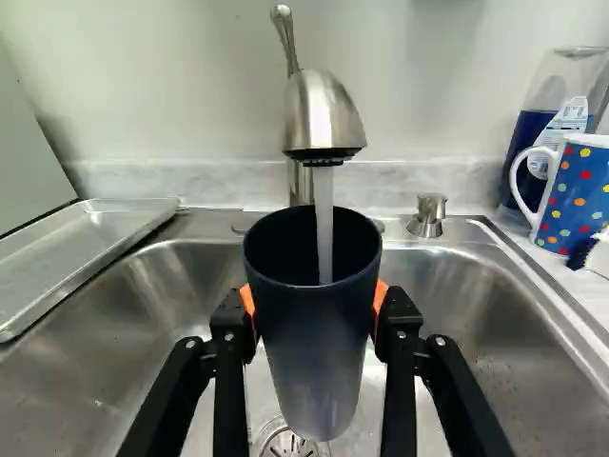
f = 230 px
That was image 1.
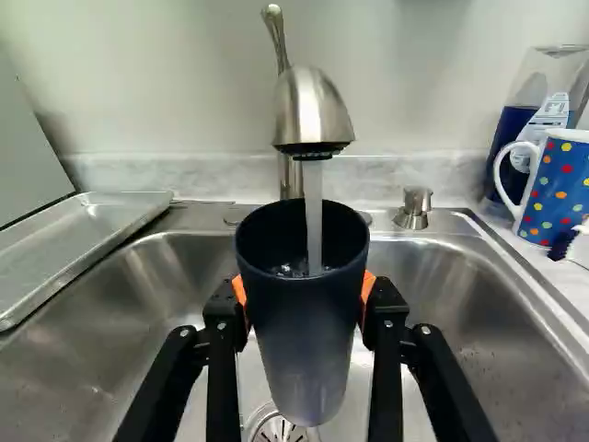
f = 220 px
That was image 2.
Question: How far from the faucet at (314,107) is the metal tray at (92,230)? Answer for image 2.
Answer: 0.469m

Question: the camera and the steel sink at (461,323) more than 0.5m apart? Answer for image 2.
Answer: nope

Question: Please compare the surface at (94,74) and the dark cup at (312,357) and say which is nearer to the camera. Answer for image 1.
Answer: the dark cup at (312,357)

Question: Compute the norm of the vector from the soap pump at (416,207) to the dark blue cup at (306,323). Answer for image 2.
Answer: 0.307m

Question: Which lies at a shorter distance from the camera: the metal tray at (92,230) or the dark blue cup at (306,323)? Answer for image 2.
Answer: the dark blue cup

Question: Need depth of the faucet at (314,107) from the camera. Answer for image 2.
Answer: 0.119m

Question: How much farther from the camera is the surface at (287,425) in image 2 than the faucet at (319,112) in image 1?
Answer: 0.202m

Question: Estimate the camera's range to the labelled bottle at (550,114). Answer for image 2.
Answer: 0.277m

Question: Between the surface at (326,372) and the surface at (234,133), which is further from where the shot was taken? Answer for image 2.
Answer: the surface at (234,133)

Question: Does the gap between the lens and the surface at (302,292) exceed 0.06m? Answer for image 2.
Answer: yep

